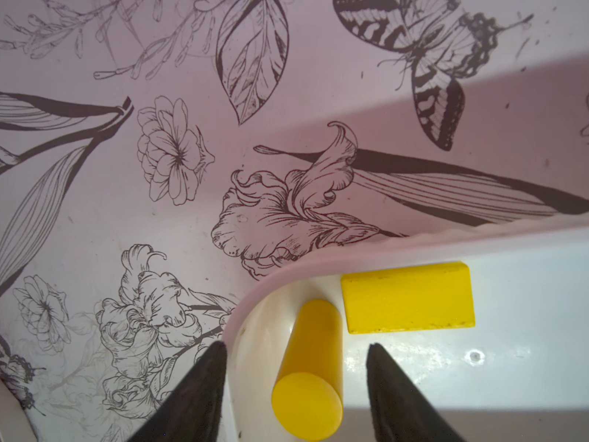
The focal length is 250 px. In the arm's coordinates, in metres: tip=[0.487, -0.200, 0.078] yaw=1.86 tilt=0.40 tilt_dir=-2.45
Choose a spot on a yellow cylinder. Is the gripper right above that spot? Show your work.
Yellow cylinder: at (306, 396)
Where the gripper would land: (313, 298)
Gap right in the picture ≈ 0.002 m
Gap up in the picture ≈ -0.018 m
Picture right, in the arm's axes = (cos(yaw), sin(yaw)) = (cos(1.86), sin(1.86)) = (-0.285, 0.958)
Picture up, in the arm's axes = (-sin(yaw), cos(yaw)) = (-0.958, -0.285)
Move = gap right · picture right + gap up · picture up = 0.002 · (-0.285, 0.958) + (-0.018) · (-0.958, -0.285) = (0.017, 0.007) m
Goal = tip + move = (0.487, -0.200) + (0.017, 0.007) = (0.504, -0.193) m
Length of the move = √(0.017² + 0.007²) = 0.018 m
Lined up (within 0.02 m)? 0.018 < 0.02, so yes
